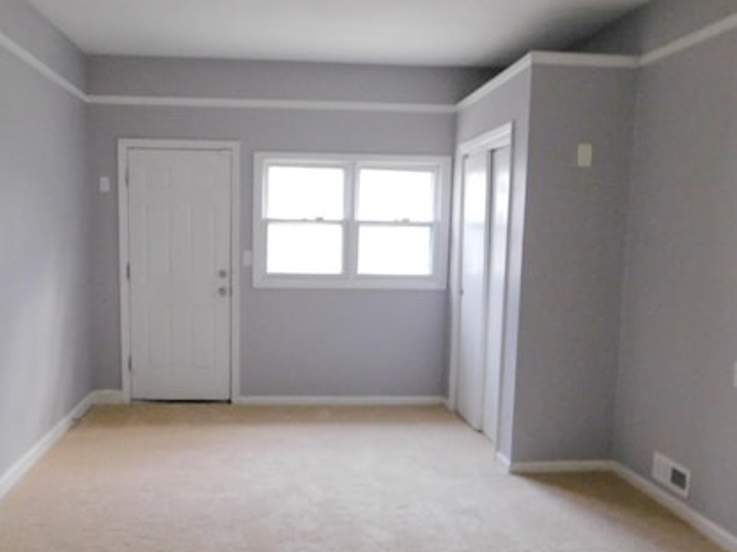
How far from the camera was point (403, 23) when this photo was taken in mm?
4656

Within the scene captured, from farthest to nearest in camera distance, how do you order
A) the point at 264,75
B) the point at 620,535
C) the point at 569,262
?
the point at 264,75 > the point at 569,262 > the point at 620,535

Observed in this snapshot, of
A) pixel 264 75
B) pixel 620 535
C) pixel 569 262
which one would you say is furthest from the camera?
pixel 264 75

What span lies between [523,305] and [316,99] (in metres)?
2.47

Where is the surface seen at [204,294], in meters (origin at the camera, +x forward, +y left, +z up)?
(5.72, 1.30, -0.15)

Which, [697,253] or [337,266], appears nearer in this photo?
[697,253]

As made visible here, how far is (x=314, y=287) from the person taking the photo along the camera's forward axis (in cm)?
581

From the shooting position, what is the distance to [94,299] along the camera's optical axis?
18.2 ft

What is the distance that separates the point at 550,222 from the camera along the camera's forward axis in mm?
4241

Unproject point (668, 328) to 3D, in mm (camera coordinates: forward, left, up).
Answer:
(3861, -1536, -275)

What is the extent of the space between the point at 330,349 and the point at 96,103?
2.59 m

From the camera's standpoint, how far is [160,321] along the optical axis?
5.68m

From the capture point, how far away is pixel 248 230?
5.73 meters

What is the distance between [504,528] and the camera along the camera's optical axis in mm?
3459

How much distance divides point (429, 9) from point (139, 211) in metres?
2.66

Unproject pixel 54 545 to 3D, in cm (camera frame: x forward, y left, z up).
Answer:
(305, 138, -118)

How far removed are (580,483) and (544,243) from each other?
54.0 inches

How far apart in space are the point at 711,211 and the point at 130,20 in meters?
3.48

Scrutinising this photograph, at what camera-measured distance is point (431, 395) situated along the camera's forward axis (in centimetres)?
598

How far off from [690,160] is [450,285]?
2.42 meters

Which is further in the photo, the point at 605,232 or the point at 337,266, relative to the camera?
the point at 337,266

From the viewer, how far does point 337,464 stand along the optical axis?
171 inches

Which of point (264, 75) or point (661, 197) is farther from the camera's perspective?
point (264, 75)
